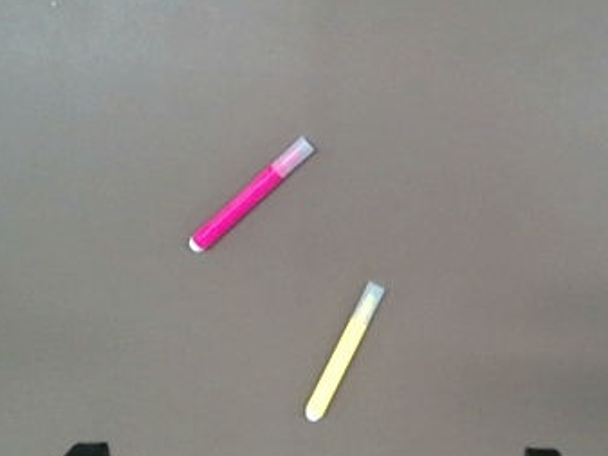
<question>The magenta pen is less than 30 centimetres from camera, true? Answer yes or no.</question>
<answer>no</answer>
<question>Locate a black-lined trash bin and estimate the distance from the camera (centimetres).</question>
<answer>black-lined trash bin not found</answer>
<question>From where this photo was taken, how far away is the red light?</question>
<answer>not visible</answer>
